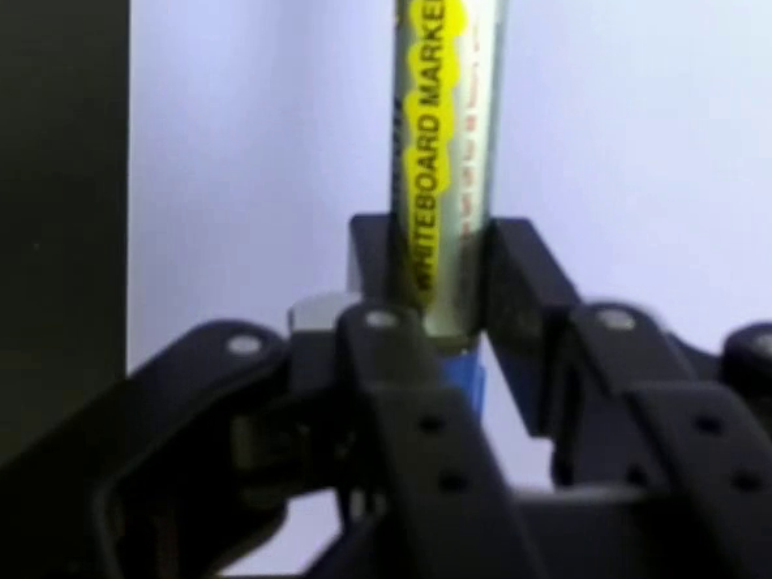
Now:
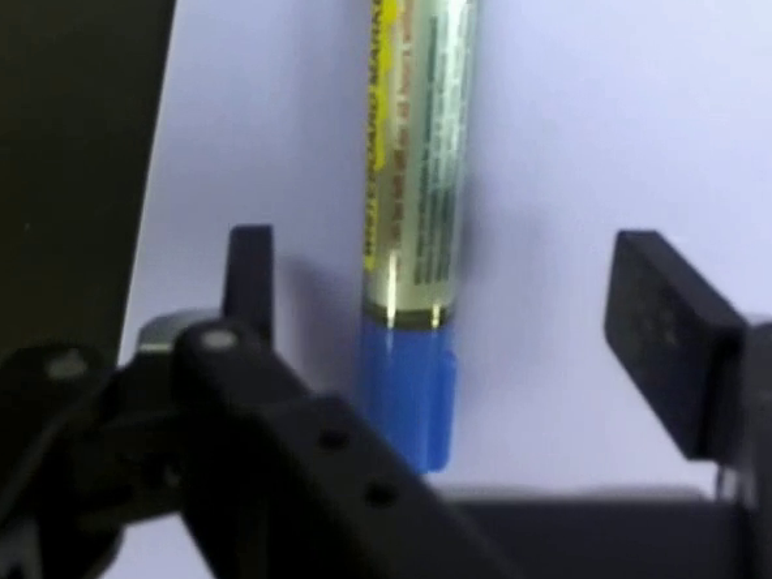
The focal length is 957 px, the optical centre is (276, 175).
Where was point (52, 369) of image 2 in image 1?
on the gripper
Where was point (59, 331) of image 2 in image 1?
[74, 331]
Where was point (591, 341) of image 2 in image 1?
hidden
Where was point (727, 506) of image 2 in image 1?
on the gripper
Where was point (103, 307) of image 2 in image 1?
[108, 305]
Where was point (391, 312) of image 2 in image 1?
moved
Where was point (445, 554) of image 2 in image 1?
on the gripper
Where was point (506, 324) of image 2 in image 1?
hidden
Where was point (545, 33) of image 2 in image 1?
hidden
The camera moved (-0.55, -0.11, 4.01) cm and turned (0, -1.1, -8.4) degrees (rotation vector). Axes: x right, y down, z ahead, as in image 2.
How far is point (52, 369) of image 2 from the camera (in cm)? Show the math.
Same point in image 1: it moves with the camera, so can't triangulate
Depth by eye: about 11.3 cm
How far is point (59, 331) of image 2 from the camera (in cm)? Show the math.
Same point in image 1: (74, 331)
Lens distortion: small
Corrected for the turn = (74, 331) rotated by (0, 1.1, 8.4) degrees = (73, 301)
Shift in y = 301 - 331 = -30 px
Pixels from centre = 301 - 175 = 126 px
Depth = (focal length * move down - pixels from centre * move ahead) / shift = (957 * (-0.11) - 126 * 4.01) / (-30) = (-105.27 - 505.26) / (-30) = -610.53 / (-30) = 20.4 cm
